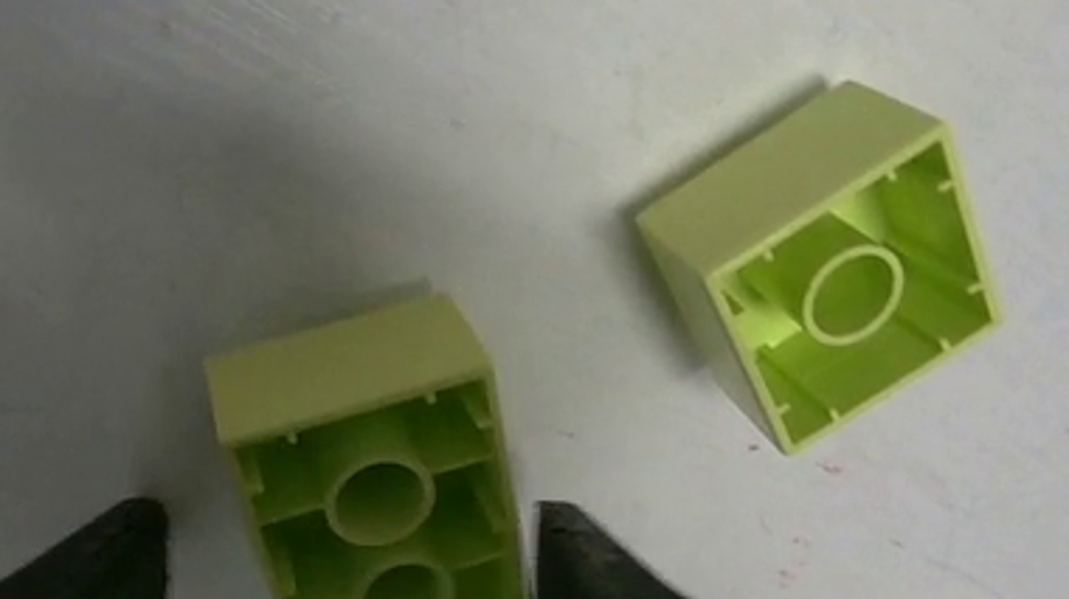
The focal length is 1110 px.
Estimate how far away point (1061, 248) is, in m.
0.166
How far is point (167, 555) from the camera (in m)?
0.143
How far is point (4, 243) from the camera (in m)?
0.128
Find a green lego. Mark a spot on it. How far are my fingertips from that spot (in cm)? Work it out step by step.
Where the fingertips would meet: at (344, 523), depth ≈ 14.9 cm
Green lego: at (820, 262), depth ≈ 13.1 cm
Ahead = object depth - fingertip depth = 13.1 - 14.9 = -1.8 cm
Right of the fingertips ≈ 5.7 cm
Down from the fingertips ≈ -3.3 cm
Total distance = sqrt(ahead^2 + right^2 + down^2) = sqrt((-1.8)^2 + 5.7^2 + (-3.3)^2) = 6.8 cm
